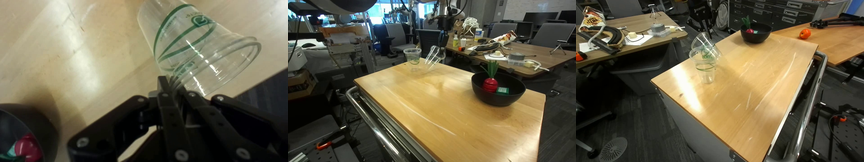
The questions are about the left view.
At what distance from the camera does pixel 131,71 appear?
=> Maybe 28.2 cm.
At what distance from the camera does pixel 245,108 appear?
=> Maybe 10.6 cm.
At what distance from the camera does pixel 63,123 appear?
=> Maybe 33.6 cm.
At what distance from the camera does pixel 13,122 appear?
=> Maybe 35.4 cm.
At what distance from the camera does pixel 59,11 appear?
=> Maybe 28.5 cm.
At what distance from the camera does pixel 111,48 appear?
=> Maybe 28.1 cm.
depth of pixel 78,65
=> The depth is 30.0 cm.
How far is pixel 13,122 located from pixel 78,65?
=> That's roughly 20.6 cm.
